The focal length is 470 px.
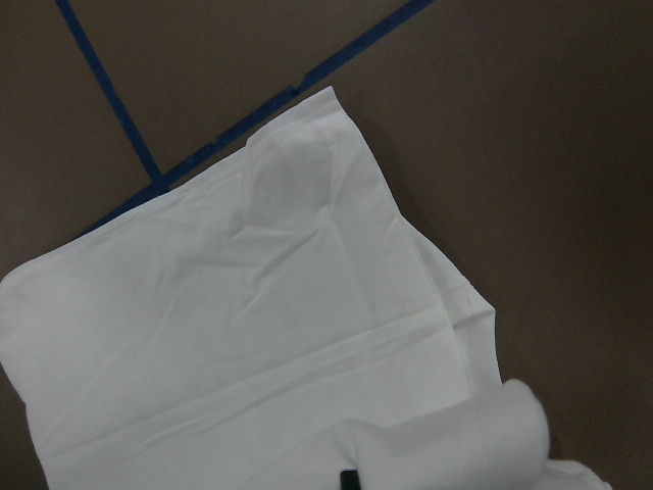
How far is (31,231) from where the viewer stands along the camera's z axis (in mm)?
393

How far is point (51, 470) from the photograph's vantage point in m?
0.376

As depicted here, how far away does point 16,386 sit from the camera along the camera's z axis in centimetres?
38.5

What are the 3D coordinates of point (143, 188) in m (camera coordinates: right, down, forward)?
(-0.143, -0.043, 0.367)

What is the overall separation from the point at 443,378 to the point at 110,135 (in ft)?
1.018

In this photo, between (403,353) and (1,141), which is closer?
(403,353)

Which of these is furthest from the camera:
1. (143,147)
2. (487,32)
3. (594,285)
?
(143,147)

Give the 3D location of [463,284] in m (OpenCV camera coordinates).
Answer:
(0.088, 0.026, 0.305)

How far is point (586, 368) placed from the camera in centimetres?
28.9

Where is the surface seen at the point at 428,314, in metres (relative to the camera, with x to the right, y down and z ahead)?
(0.065, 0.047, 0.307)

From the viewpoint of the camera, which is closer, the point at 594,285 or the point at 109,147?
the point at 594,285

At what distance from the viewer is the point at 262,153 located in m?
0.326

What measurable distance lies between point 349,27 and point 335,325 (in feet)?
0.684

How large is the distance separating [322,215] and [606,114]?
18.9cm

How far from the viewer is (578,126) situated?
0.971ft

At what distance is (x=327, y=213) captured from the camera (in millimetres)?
324

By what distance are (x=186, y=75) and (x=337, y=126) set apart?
0.433ft

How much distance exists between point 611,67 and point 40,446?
1.638 feet

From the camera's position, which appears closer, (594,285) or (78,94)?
(594,285)

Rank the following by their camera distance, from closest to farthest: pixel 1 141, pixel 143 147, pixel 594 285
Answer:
pixel 594 285 < pixel 143 147 < pixel 1 141

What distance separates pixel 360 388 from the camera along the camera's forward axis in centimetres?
31.6

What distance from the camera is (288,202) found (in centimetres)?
32.6

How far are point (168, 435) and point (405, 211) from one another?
241 mm
